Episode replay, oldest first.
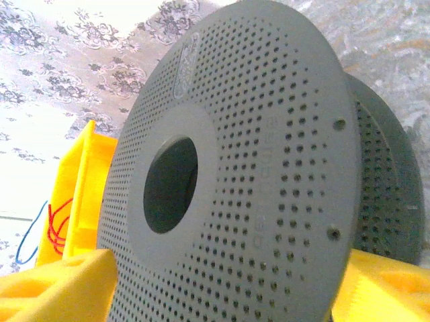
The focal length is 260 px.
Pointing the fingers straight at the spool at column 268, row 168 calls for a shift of 17 mm to the right and 32 mm up.
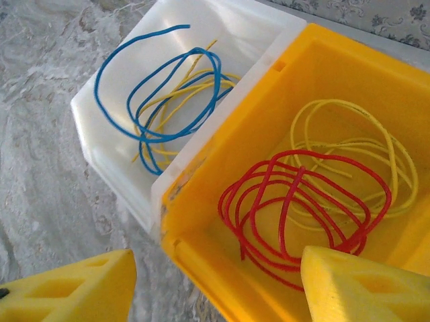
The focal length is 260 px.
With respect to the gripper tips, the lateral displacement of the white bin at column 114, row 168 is 86 mm to the left.
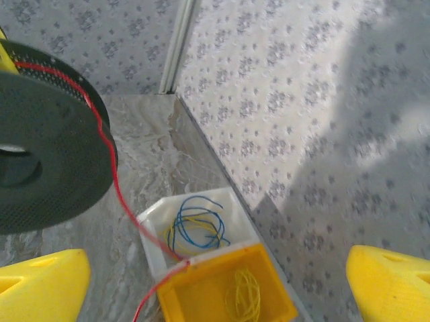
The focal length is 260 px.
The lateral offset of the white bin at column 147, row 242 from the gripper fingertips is 113 mm to the left.
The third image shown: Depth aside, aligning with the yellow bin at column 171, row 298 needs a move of 65 mm to the left and 271 mm down.
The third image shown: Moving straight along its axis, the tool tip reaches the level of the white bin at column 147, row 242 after 264 mm.
